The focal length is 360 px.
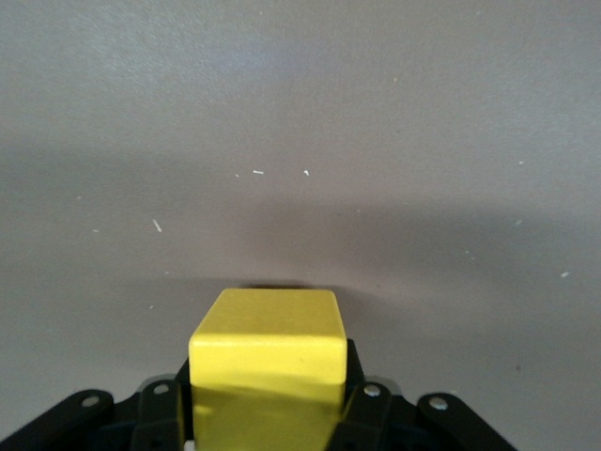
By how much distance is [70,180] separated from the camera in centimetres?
16.7

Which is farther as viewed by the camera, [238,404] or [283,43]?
[283,43]

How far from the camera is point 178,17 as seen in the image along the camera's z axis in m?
0.150

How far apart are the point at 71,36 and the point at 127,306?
0.125m

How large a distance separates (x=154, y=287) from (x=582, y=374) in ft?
0.718

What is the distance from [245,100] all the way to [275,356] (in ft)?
0.346

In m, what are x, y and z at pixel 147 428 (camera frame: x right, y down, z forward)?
(-0.040, 0.052, 0.092)

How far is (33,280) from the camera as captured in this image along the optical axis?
179mm

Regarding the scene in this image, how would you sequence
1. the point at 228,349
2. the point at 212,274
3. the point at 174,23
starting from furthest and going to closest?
the point at 212,274 > the point at 174,23 > the point at 228,349

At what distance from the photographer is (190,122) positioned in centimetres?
16.0

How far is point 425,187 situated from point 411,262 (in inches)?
1.41

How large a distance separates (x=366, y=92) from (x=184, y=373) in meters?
0.132

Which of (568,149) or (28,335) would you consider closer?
(568,149)

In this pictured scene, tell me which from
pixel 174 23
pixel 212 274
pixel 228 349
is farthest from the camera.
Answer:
pixel 212 274

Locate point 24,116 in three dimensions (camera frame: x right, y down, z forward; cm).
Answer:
(-12.4, -4.9, 16.1)

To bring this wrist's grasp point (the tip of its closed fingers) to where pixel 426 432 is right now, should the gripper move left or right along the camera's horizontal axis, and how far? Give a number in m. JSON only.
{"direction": "right", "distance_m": 0.046}

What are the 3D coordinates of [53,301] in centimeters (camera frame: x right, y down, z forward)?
(-12.6, 3.7, 18.2)

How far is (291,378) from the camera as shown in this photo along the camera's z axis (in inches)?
4.75

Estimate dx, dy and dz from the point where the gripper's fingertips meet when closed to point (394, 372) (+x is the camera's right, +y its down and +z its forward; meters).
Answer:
(0.058, 0.015, 0.021)

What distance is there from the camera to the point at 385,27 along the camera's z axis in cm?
14.8

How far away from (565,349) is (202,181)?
0.195 metres

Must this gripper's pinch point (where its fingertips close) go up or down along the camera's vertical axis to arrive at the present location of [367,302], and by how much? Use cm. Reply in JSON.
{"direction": "up", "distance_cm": 2.3}

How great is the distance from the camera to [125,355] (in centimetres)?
18.7

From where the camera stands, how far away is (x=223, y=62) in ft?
0.503

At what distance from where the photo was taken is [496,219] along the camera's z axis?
16.5cm

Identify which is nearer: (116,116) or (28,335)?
(116,116)

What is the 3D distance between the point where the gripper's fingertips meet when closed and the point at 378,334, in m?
0.052
